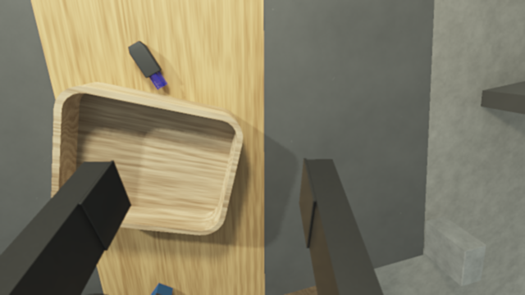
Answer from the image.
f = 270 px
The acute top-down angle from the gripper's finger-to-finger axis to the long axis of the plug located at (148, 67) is 63 degrees.
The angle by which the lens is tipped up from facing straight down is 21 degrees.
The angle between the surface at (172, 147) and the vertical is 90 degrees.
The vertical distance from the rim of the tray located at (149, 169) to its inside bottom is 1.4 inches.
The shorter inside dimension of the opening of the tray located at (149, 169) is 5.2 inches.
